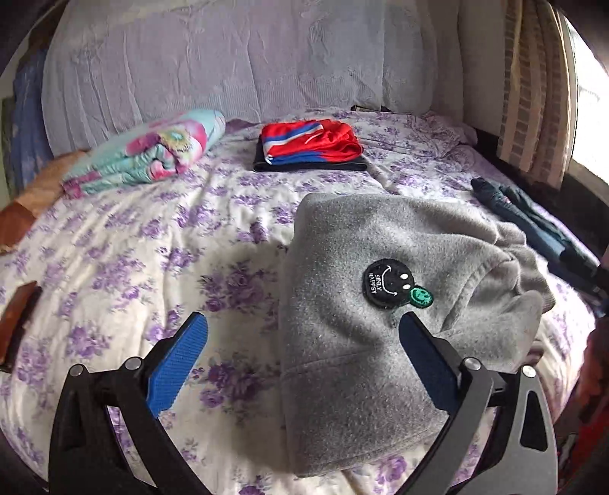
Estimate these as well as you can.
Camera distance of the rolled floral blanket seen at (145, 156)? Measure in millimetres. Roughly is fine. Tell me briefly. Roughly 400 mm from the viewpoint.
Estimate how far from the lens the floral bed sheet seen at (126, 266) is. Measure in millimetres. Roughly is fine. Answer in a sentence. The floral bed sheet seen at (126, 266) sits about 210 mm away.
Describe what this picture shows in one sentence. A gripper with blue pads is positioned at a grey garment lying on a bed with a flowered sheet, with other folded fabrics and clothes around it.
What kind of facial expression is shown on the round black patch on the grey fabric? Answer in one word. Smile
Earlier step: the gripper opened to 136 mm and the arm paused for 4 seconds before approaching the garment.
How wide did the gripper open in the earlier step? The gripper opened to 136 mm.
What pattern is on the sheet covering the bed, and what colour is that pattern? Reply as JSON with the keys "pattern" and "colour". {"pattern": "floral", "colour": "purple"}
